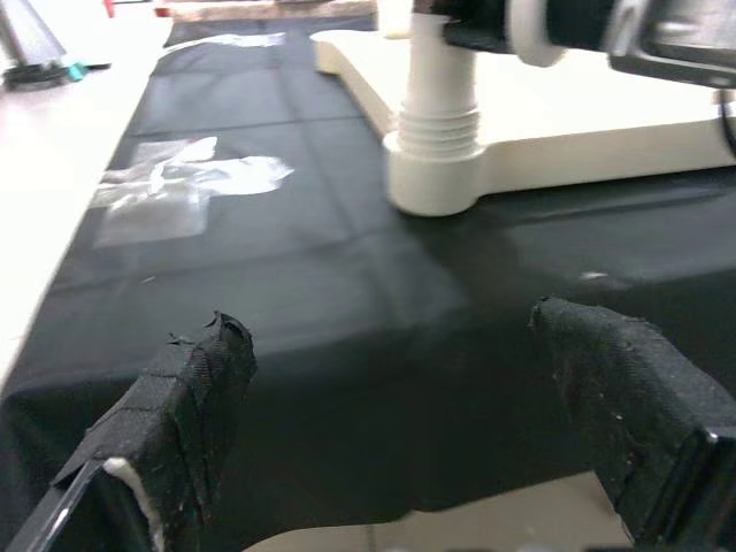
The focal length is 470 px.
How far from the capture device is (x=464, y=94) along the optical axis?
242 mm

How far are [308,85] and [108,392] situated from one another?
0.404 m

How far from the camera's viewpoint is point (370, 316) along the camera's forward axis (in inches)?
8.28

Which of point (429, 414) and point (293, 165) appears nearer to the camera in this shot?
point (429, 414)

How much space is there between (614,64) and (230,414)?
5.97 inches

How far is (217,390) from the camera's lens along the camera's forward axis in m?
0.084

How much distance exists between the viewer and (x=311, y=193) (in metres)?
0.304

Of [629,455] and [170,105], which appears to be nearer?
[629,455]

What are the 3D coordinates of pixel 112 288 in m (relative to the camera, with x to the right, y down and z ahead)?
(-0.123, 0.005, 0.226)

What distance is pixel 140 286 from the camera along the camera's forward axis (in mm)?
227

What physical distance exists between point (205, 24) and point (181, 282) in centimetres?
75.2

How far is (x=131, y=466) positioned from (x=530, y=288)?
19.8 centimetres

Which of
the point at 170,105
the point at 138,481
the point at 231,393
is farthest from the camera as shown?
the point at 170,105

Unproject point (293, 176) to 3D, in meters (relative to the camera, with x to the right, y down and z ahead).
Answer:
(-0.050, -0.070, 0.324)

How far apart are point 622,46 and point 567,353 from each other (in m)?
0.106

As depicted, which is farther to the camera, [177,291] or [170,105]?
[170,105]

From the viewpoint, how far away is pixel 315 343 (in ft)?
0.675

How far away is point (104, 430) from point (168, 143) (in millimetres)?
359

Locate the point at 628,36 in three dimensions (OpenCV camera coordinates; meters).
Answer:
(0.079, -0.072, 0.138)

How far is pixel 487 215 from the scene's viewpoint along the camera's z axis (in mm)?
280

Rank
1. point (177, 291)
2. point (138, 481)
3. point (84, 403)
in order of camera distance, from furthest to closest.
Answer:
point (177, 291) → point (84, 403) → point (138, 481)

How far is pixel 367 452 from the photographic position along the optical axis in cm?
23.0

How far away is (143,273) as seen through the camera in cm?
23.5
